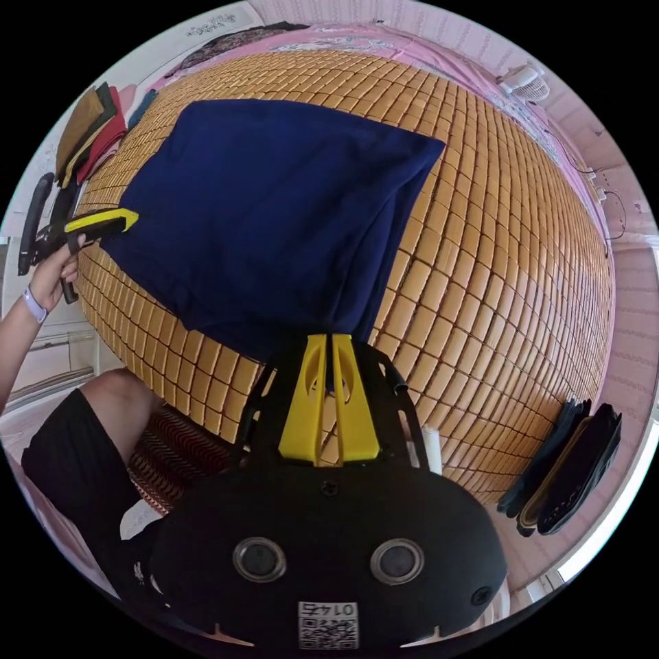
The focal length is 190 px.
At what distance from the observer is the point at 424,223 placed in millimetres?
185

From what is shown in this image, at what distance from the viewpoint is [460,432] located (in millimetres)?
207

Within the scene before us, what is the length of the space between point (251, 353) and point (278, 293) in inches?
2.76

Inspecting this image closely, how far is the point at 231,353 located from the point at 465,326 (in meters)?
0.272

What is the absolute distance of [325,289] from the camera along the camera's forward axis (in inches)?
7.02

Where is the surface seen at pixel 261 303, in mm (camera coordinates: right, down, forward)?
(-69, -32, 184)

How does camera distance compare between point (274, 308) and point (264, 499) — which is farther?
point (274, 308)

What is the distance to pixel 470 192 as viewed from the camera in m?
0.178

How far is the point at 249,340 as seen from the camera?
193mm

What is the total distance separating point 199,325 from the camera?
19.4 centimetres

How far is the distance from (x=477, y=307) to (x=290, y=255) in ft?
0.725

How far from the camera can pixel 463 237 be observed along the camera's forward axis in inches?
7.26

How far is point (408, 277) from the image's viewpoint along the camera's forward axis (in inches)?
7.51

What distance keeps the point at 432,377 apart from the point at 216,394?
25.7cm

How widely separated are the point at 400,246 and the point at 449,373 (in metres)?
0.154

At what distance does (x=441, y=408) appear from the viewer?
204 mm

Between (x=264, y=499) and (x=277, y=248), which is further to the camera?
(x=277, y=248)

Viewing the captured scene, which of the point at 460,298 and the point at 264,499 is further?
the point at 460,298

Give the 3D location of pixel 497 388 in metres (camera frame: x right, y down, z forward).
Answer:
(0.230, 0.073, 0.199)

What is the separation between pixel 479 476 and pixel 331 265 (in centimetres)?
39.7

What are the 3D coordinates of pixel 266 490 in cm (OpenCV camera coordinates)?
(-1.8, 4.3, 4.2)
